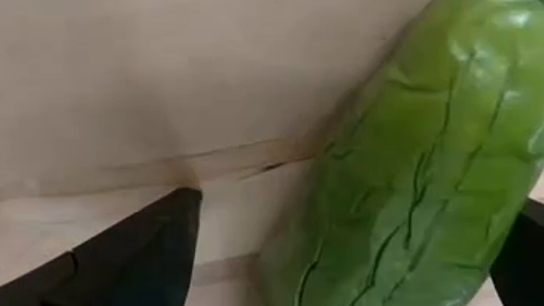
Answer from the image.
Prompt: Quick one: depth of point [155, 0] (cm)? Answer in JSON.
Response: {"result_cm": 7.2}

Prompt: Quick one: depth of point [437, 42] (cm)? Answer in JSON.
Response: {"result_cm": 7.1}

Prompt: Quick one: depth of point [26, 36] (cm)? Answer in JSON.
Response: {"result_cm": 7.3}

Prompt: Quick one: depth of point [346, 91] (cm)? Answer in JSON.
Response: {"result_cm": 9.3}

